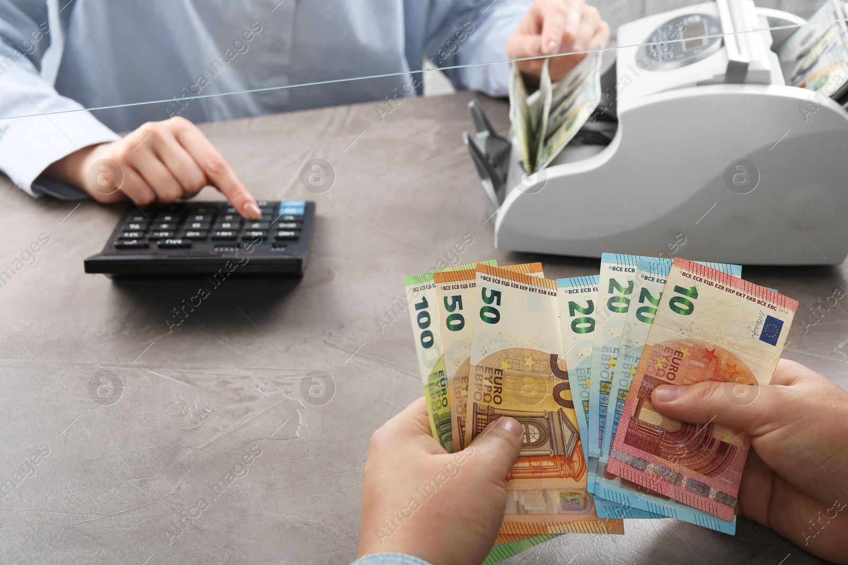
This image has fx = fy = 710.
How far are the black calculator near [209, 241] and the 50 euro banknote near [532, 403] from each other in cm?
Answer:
It comes to 24.5 centimetres.
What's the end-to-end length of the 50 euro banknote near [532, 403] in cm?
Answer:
It's about 13.9 centimetres long.
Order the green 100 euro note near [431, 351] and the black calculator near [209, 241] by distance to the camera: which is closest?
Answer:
The green 100 euro note is in front.
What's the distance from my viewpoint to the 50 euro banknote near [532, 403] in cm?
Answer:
The camera is 36.6 centimetres from the 50 euro banknote near [532, 403].
